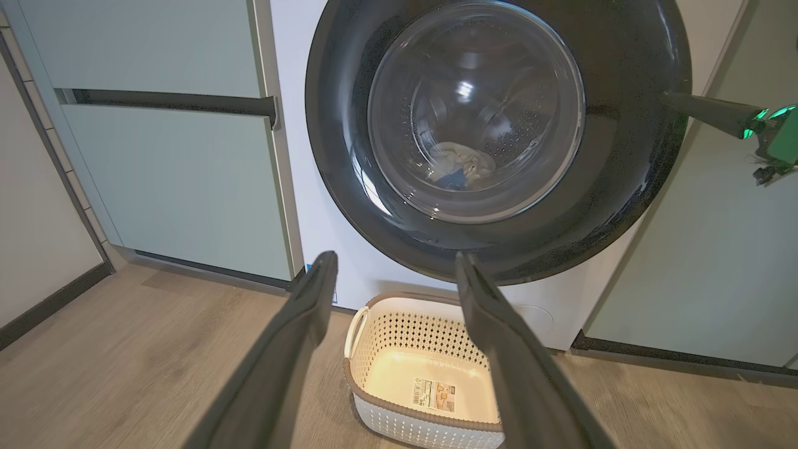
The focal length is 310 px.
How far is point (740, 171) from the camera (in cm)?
40.2
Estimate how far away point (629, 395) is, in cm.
58.7
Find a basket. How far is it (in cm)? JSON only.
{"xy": [412, 330], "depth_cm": 63.1}
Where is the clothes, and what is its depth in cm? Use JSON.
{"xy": [464, 165], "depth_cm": 49.8}
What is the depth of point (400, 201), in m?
0.535
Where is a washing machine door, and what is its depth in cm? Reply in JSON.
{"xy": [624, 187], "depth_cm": 39.3}
